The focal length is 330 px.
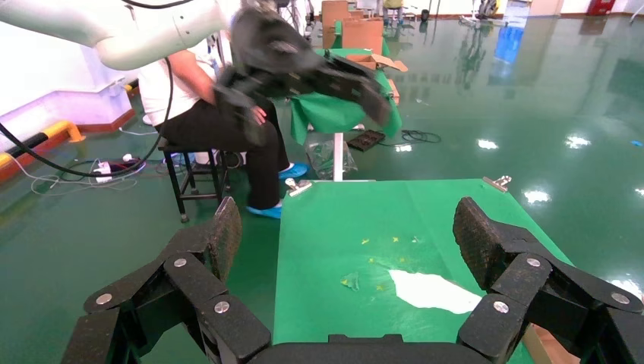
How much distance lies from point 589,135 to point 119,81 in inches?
122.65

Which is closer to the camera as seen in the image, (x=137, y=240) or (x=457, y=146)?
(x=137, y=240)

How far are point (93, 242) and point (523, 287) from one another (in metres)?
1.70

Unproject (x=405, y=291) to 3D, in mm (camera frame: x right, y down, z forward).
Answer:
(147, 190, 593)

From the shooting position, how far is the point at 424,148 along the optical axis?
74.87 inches

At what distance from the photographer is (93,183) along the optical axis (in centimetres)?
179.1

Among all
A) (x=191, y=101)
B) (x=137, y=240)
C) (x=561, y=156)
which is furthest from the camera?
(x=561, y=156)

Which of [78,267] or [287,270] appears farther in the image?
[78,267]

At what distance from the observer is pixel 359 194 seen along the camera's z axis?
0.84m

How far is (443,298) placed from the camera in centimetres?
58.0

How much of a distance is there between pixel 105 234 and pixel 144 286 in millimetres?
1653

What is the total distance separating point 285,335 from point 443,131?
1838 millimetres

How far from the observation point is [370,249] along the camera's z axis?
681mm

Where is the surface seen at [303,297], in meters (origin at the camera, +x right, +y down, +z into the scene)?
(-0.037, 0.198, 0.585)

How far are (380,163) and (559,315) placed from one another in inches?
66.76

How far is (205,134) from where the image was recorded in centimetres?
102.9

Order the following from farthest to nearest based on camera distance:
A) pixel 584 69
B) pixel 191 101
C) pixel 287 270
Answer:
pixel 584 69 → pixel 191 101 → pixel 287 270

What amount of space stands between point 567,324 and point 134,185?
2.00m

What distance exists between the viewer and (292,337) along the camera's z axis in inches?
20.66

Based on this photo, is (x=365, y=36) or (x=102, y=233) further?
(x=365, y=36)

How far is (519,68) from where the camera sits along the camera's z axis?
302.6 cm

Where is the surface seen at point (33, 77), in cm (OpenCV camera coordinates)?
(-165.3, -61.4, 186.4)

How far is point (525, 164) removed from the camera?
5.797ft
